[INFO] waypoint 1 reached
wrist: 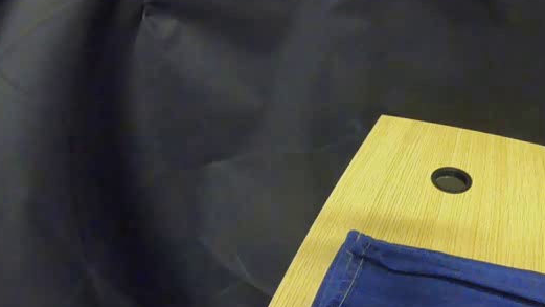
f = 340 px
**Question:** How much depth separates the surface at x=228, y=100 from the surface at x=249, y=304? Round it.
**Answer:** 17 centimeters

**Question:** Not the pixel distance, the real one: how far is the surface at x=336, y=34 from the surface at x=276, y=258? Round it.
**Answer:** 50 centimeters

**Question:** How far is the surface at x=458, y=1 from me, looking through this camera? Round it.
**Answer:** 31 centimeters

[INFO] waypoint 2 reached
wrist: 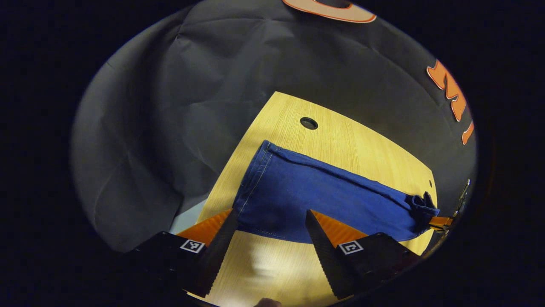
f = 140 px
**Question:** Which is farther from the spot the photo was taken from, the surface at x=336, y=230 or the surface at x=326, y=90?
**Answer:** the surface at x=326, y=90

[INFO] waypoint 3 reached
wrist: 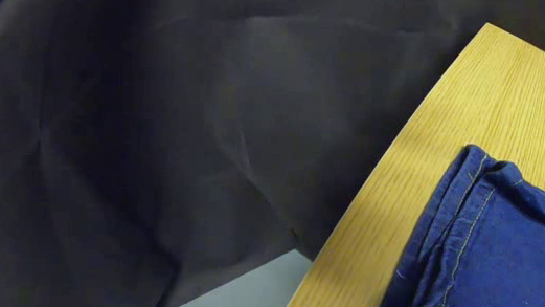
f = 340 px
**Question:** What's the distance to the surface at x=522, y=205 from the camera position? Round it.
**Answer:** 16 centimeters

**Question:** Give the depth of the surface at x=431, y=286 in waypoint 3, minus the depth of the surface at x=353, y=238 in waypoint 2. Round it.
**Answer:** 7 centimeters

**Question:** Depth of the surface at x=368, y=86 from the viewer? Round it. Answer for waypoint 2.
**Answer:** 27 centimeters

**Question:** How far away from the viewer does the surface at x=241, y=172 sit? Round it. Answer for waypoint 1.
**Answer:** 61 centimeters

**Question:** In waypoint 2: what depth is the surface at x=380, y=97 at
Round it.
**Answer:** 28 centimeters

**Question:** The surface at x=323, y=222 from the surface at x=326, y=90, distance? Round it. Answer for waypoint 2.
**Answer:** 39 centimeters

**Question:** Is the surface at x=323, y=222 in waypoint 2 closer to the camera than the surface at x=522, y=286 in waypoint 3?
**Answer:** yes

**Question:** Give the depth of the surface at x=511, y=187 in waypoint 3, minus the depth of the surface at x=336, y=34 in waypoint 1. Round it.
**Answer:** -26 centimeters

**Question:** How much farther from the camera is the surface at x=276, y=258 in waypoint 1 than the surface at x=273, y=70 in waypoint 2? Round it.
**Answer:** 35 centimeters

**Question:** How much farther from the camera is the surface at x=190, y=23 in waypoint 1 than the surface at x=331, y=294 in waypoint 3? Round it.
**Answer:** 31 centimeters

